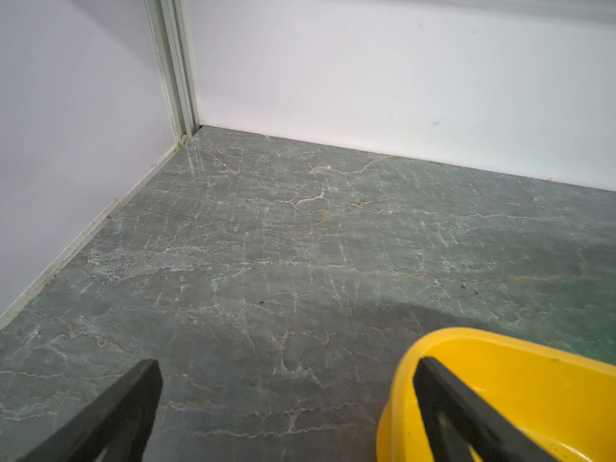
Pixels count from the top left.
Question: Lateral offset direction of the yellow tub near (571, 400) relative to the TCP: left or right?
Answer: Confirmed: right.

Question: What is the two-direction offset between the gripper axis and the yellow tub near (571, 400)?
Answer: You'd move 15.8 centimetres right and 5.4 centimetres down.

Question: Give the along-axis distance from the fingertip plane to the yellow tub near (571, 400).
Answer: About 2.3 centimetres.

